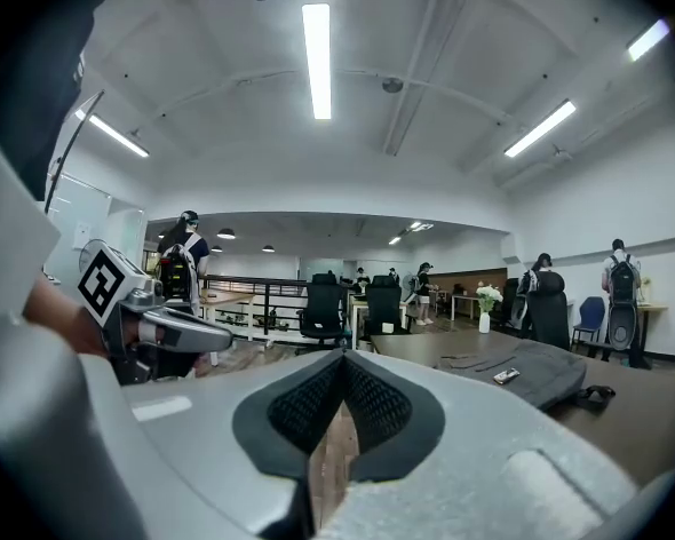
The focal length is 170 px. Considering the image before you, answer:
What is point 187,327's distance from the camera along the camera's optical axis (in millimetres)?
146

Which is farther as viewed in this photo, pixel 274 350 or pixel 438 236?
pixel 438 236

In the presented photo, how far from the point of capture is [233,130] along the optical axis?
219.1 cm

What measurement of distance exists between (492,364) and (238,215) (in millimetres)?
3405

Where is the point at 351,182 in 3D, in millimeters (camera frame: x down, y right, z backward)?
(-1436, 228, -2640)

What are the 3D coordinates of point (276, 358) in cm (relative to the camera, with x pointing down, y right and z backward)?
(111.6, -77.4, -199.1)

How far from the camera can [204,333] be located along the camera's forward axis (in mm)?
156

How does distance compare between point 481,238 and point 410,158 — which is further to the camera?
point 481,238

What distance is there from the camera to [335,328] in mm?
2175

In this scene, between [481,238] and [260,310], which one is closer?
[260,310]

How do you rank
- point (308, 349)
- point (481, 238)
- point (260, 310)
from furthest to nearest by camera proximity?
point (481, 238) > point (260, 310) > point (308, 349)

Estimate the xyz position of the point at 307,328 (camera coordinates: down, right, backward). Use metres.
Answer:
(0.739, -0.382, -2.099)

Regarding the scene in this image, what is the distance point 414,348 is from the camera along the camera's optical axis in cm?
69.7

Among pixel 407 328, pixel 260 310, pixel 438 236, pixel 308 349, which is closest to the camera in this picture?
pixel 407 328

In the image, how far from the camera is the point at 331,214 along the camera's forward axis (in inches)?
104.64

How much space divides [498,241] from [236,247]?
22.057 ft

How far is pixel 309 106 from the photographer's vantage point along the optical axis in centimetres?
187.6

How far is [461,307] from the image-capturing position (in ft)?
14.147

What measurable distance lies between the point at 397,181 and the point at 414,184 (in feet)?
1.050

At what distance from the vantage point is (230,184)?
2.571m

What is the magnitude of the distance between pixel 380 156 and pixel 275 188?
1.910 m

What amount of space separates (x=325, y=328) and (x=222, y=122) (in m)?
3.544

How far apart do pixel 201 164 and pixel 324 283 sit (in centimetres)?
335.0
